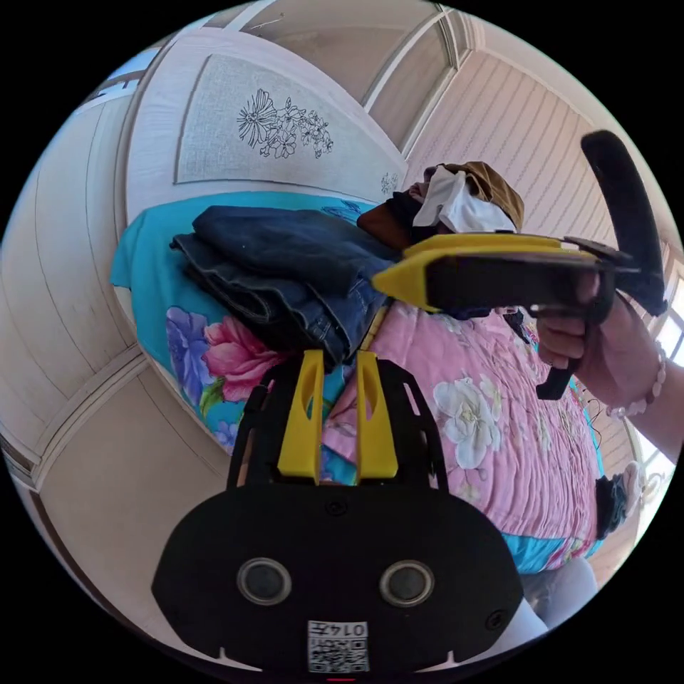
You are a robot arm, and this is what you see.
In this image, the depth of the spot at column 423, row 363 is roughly 11.1 inches.
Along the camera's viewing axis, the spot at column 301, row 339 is 8.0 inches out.
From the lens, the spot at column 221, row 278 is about 7.6 inches away.
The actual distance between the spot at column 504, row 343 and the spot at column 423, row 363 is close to 19.6 inches.
